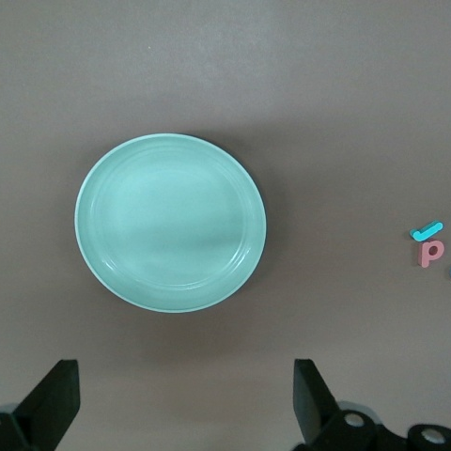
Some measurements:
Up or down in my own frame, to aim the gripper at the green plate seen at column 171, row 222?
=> Up
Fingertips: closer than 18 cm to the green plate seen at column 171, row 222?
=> No
